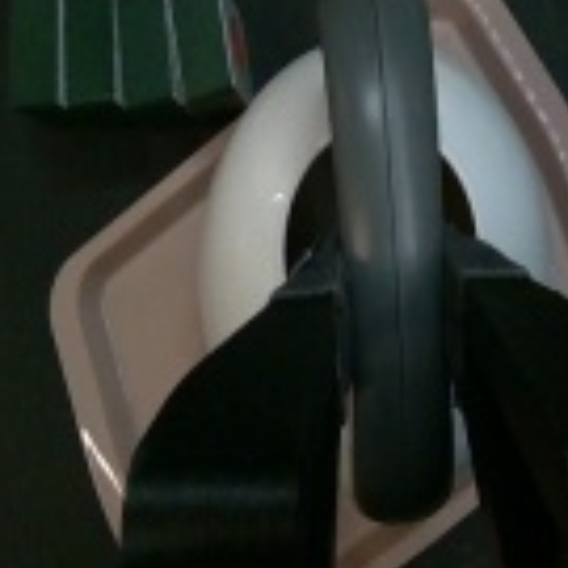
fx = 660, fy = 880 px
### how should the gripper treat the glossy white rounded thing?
Grip gently, it may be slippery.

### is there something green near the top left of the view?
Yes, there's a dark green ribbed item at the top left.

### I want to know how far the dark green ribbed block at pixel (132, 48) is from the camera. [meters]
0.271

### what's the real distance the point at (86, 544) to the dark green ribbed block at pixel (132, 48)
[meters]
0.157

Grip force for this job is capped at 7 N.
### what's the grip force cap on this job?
The grip force cap is 7 N.

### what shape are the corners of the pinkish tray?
The tray's corners are rounded.

